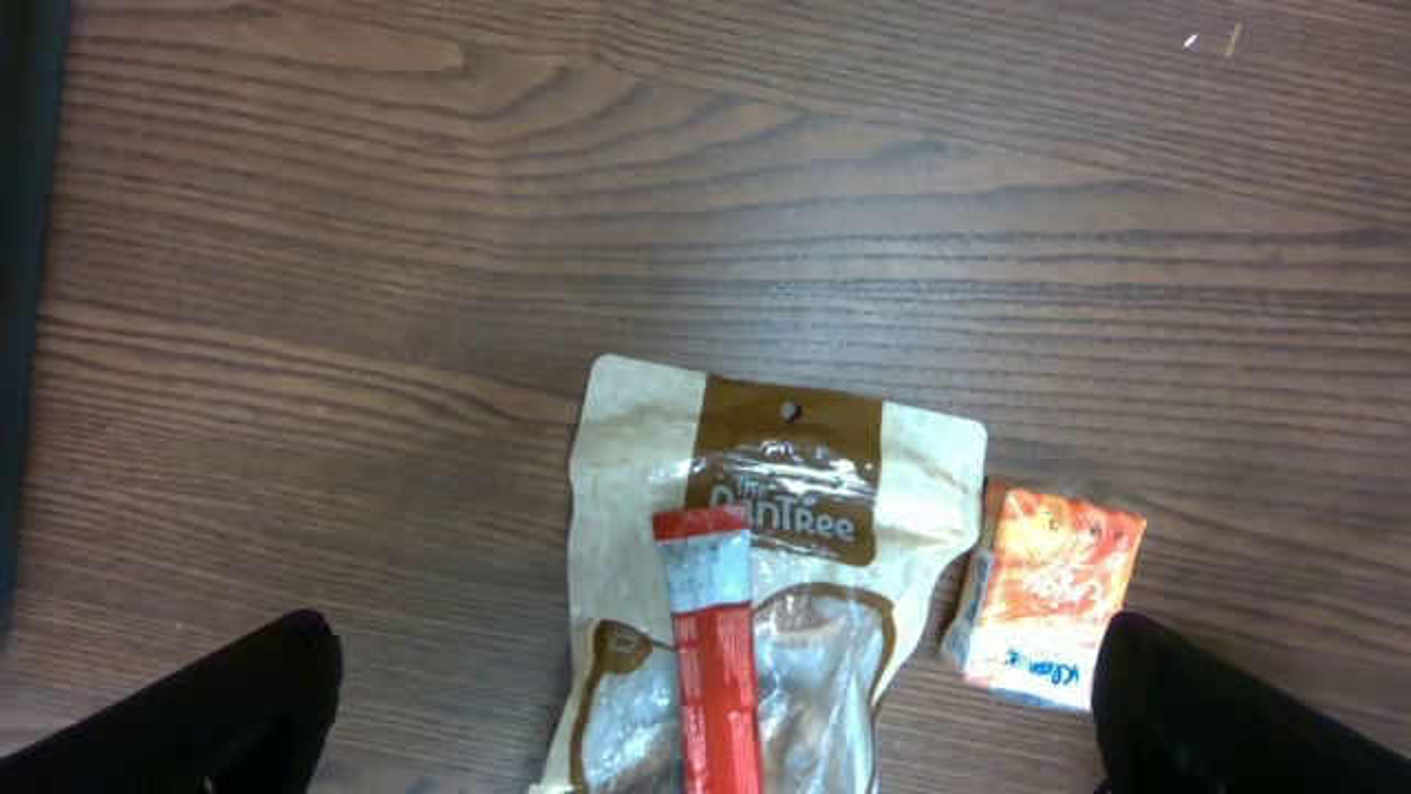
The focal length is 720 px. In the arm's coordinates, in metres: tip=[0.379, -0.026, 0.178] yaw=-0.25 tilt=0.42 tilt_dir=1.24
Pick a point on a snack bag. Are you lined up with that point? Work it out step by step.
Snack bag: at (1054, 552)
Spot straight below the gripper: (688, 477)
Error right in the picture: about 0.133 m
Error up in the picture: about -0.026 m
Picture right, in the arm's axes = (cos(yaw), sin(yaw)) = (cos(-0.25), sin(-0.25)) = (0.969, -0.247)
Picture up, in the arm's axes = (-sin(yaw), cos(yaw)) = (0.247, 0.969)
Move = error right * picture right + error up * picture up = 0.133 * (0.969, -0.247) + (-0.026) * (0.247, 0.969) = (0.122, -0.058) m
Goal = tip + move = (0.379, -0.026) + (0.122, -0.058) = (0.501, -0.084) m
Distance to move = sqrt(0.122^2 + (-0.058)^2) = 0.135 m
Lined up (within 0.02 m)? 0.135 >= 0.02, so no
